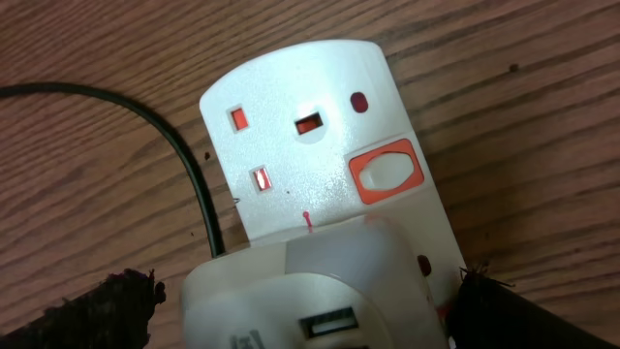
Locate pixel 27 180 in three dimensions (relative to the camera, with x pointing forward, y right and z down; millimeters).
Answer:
(168, -150, 4)

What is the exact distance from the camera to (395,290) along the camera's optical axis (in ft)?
0.22

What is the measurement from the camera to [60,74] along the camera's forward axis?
15.7cm

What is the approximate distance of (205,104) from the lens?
0.363 ft

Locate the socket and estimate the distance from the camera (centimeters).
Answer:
(290,107), 10.2 centimeters

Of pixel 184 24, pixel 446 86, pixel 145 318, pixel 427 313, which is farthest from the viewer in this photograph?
pixel 184 24

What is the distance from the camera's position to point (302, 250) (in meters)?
0.08

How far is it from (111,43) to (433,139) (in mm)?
151

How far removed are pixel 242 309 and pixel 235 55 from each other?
0.10 m

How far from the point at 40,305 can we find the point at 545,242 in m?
0.25

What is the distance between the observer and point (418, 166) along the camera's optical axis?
0.329ft

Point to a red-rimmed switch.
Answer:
(388,174)

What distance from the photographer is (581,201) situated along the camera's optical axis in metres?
0.11

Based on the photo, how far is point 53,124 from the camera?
160mm

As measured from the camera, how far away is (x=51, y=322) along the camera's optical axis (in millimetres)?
61

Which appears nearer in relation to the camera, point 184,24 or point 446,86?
point 446,86

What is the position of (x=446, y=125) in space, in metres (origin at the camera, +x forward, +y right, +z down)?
(0.115, 0.051, -0.017)

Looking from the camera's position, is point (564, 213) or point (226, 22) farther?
point (226, 22)

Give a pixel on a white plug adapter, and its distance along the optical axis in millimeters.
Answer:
[320,290], 70 millimeters
